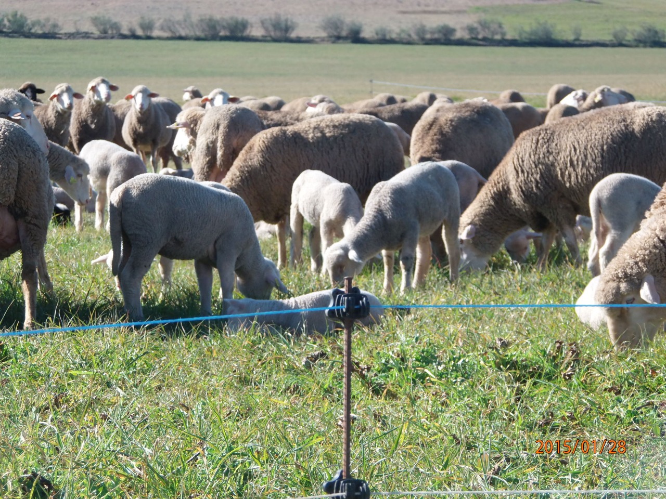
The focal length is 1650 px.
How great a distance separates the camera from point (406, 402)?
326 inches

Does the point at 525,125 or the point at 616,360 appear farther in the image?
the point at 525,125

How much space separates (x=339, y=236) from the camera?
15.3 metres

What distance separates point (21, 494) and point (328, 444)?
5.00ft

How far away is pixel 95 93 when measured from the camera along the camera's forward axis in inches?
1131

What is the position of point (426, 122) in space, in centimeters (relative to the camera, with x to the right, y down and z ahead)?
(116, -157, 2042)

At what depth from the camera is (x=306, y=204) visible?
15.4 metres

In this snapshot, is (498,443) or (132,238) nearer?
(498,443)

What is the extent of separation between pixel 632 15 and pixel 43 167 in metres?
69.1

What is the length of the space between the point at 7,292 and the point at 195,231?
1.77 metres

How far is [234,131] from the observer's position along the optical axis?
63.1ft

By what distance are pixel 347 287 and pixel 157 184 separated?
19.3 ft

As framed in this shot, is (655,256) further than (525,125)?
No

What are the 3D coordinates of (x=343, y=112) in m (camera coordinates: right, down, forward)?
(0.20, -2.58, 30.98)

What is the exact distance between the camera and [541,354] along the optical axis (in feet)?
30.0

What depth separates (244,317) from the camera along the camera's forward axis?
10.7 meters

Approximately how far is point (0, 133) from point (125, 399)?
3.00 meters

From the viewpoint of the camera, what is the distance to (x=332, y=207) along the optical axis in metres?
14.6

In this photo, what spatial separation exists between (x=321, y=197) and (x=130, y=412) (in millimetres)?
7418

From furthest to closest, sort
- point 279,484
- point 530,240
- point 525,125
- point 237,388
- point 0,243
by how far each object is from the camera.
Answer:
1. point 525,125
2. point 530,240
3. point 0,243
4. point 237,388
5. point 279,484

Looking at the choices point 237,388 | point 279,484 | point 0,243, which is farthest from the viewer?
point 0,243

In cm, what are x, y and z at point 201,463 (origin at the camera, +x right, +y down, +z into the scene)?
(-53, 86, 662)

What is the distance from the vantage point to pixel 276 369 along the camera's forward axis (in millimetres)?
9250
